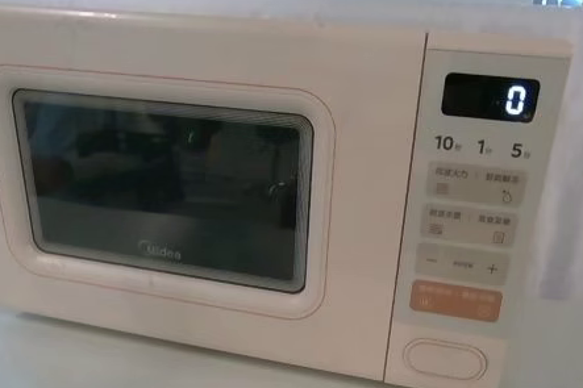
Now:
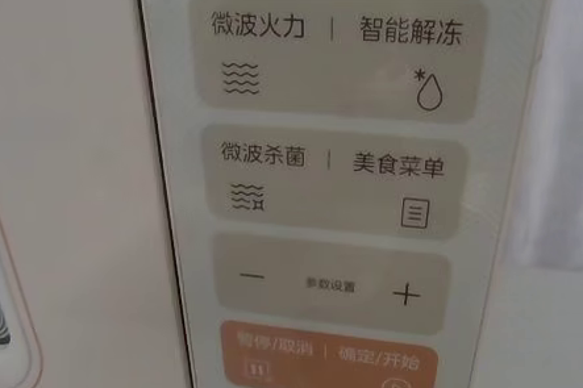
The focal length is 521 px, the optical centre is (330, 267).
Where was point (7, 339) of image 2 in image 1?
[300, 291]
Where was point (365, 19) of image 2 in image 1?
[487, 173]
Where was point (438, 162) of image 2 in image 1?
[508, 220]
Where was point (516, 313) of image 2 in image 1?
[530, 320]
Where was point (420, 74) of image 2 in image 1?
[504, 191]
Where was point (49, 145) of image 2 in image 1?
[359, 206]
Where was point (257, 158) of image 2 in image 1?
[442, 215]
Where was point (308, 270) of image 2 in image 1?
[455, 258]
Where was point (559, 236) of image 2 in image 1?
[558, 281]
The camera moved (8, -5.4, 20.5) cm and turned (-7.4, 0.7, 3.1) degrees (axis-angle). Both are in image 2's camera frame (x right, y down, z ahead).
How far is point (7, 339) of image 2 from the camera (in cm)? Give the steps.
Match in image 1: (300, 291)
Lens distortion: small
Without the rotation = (300, 291) rotated by (7.4, -0.7, -3.1) degrees = (293, 225)
Disparity in x = 293 − 7 = 286 px
Pixels from centre = 293 − 330 = -37 px
Depth = (focal length × move right − pixels from centre × move ahead) / disparity = (521 × 8 − (-37) × 20.5) / 286 = (4168 − (-758.5)) / 286 = 4926.5 / 286 = 17.2 cm
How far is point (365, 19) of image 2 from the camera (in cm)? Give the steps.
Match in image 1: (487, 173)
Lens distortion: small
Without the rotation = (487, 173) rotated by (7.4, -0.7, -3.1) degrees = (478, 93)
Disparity in x = 478 − 365 = 113 px
Pixels from centre = 478 − 330 = 148 px
Depth = (focal length × move right − pixels from centre × move ahead) / disparity = (521 × 8 − 148 × 20.5) / 113 = (4168 − 3034) / 113 = 1134 / 113 = 10.0 cm
